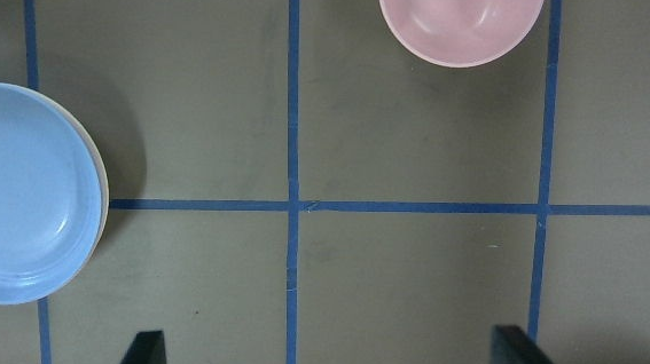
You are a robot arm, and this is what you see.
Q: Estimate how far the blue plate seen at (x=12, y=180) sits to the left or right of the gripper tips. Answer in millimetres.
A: left by 272 mm
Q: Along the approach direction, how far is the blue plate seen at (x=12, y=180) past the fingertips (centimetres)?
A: 34 cm
